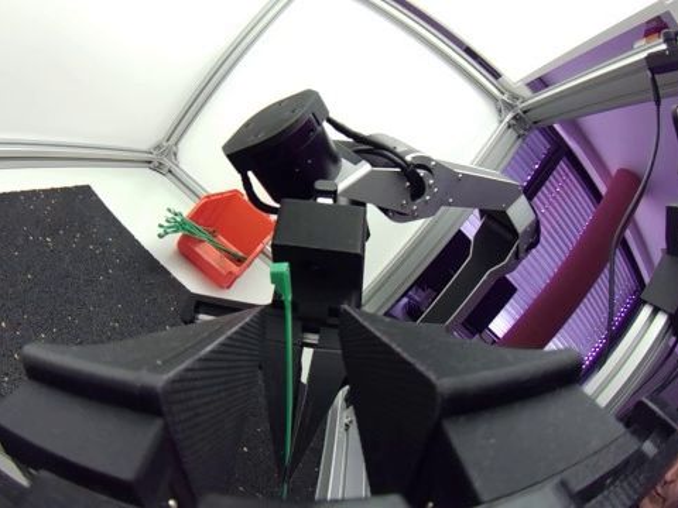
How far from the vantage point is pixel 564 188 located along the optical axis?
7.691 feet

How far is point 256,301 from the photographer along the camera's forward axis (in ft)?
2.102

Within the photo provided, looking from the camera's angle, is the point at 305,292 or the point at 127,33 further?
the point at 127,33

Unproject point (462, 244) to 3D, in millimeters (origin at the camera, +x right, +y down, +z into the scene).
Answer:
(693, -42, 1701)

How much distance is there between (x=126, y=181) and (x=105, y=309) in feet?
1.412

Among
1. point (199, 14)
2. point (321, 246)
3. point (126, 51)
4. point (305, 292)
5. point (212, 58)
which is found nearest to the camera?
point (321, 246)

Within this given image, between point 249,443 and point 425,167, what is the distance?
35.2 cm

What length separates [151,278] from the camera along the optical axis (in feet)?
1.406

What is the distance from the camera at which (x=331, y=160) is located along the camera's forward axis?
0.190m

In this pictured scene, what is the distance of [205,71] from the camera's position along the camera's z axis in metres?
0.718

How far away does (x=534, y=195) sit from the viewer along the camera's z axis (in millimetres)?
2313

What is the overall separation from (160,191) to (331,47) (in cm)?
59.6

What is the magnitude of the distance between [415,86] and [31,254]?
0.893 metres

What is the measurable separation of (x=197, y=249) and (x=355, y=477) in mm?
452

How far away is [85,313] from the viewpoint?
28.0 centimetres

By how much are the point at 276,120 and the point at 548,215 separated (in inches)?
116.31

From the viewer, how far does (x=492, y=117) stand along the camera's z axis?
76.3cm

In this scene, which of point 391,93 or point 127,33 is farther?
point 391,93

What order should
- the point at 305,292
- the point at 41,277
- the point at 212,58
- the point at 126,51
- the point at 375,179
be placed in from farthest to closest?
1. the point at 212,58
2. the point at 126,51
3. the point at 41,277
4. the point at 375,179
5. the point at 305,292

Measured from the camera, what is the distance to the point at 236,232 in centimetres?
72.4

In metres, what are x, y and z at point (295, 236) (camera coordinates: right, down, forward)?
(-0.019, -0.008, 0.142)

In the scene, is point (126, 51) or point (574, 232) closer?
point (126, 51)

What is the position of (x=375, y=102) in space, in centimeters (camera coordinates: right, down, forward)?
(10.3, -39.4, 77.2)
